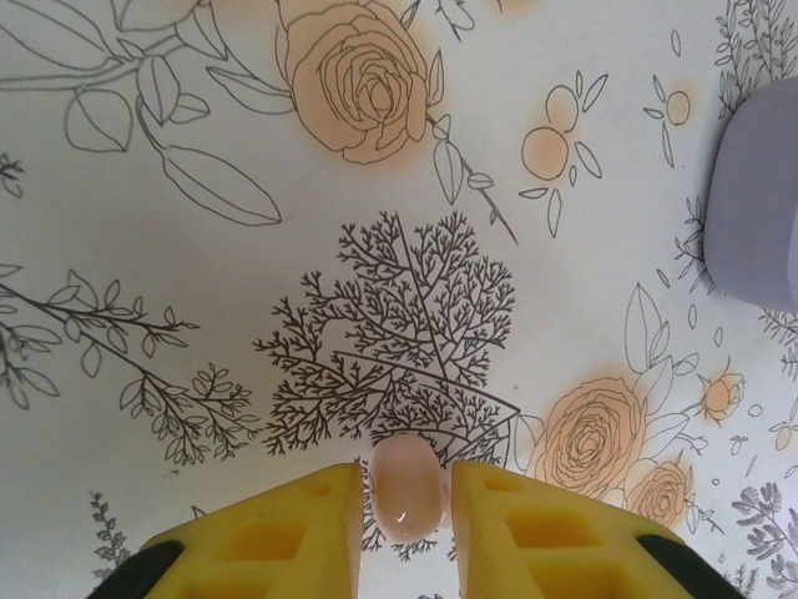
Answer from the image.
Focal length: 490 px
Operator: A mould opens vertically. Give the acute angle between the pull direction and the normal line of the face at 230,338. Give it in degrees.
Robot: 0°.
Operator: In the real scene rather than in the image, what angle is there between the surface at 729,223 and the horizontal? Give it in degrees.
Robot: 85°.
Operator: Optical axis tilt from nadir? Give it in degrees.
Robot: 27°.
